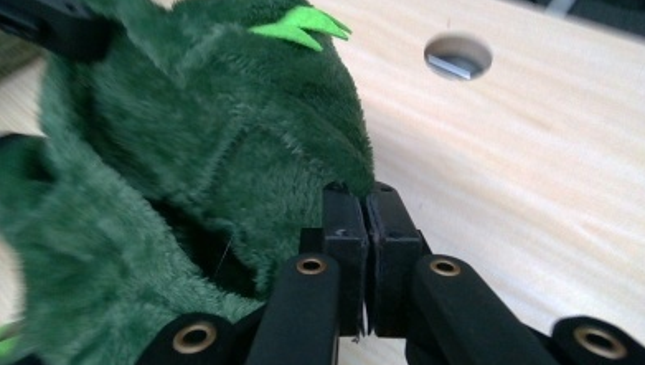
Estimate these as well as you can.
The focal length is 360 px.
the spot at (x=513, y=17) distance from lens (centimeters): 29.1
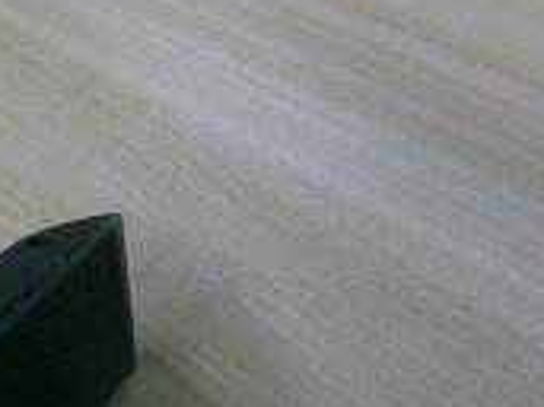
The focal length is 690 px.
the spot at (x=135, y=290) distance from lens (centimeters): 10.9
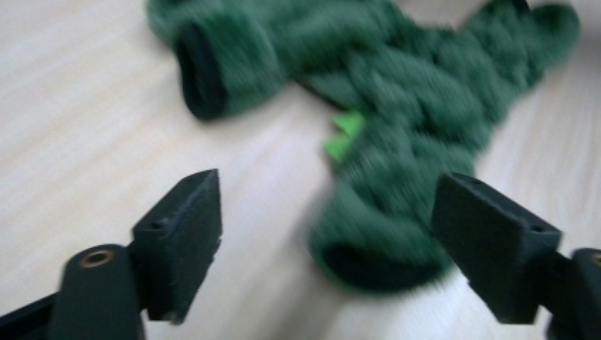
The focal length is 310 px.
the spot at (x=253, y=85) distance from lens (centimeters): 16.8
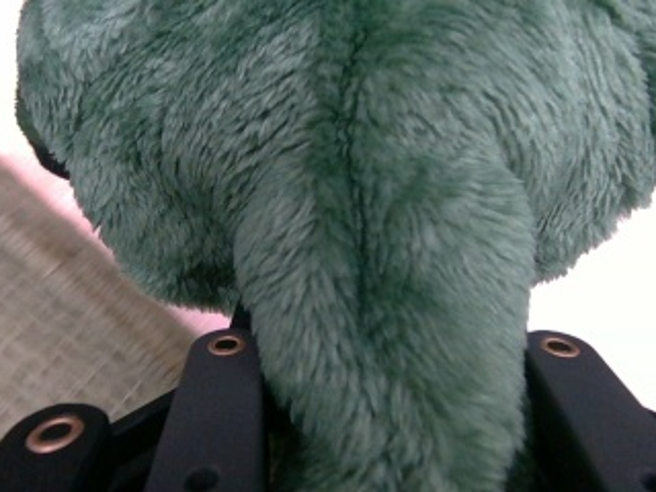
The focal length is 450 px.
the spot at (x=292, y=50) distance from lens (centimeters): 7.1
